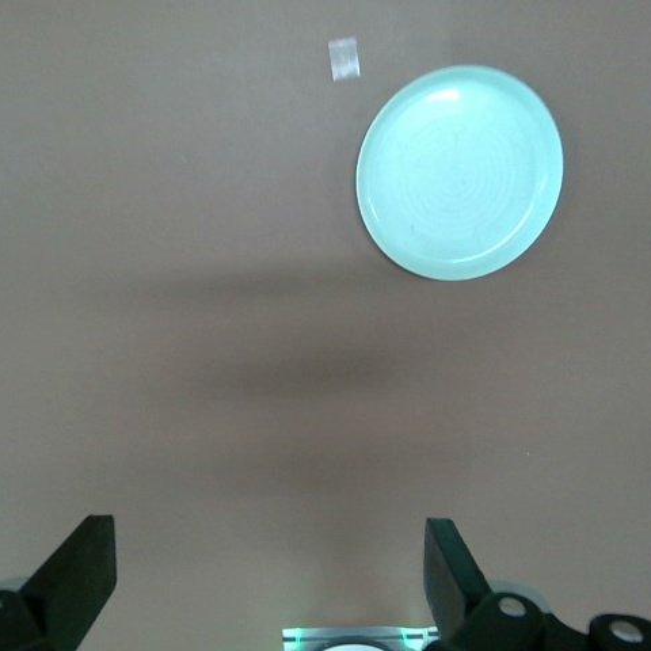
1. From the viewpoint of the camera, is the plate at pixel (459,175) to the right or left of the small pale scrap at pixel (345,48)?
right
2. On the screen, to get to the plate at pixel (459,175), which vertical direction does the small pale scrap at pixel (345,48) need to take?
down
